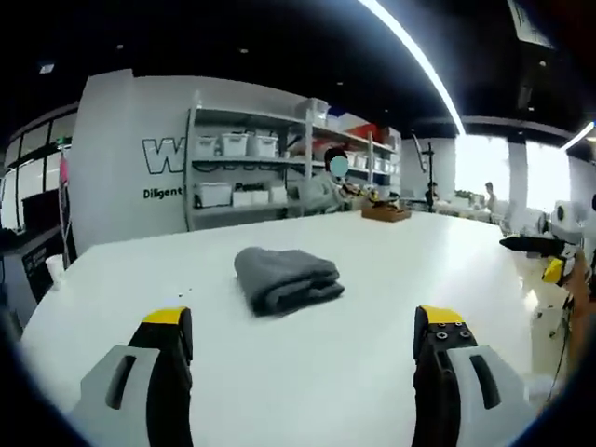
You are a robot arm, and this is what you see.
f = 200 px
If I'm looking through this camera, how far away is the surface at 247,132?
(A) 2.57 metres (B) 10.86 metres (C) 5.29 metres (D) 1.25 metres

A

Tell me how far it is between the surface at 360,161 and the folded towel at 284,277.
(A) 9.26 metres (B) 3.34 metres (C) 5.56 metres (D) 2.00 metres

B

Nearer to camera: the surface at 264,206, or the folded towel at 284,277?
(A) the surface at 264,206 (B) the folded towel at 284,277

B

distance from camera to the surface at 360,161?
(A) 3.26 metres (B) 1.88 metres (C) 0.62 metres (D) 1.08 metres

A

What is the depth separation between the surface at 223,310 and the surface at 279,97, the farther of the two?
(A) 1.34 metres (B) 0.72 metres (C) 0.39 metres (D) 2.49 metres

D

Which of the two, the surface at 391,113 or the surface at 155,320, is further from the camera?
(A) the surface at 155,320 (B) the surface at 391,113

B

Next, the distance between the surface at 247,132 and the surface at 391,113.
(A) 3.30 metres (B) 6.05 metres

A

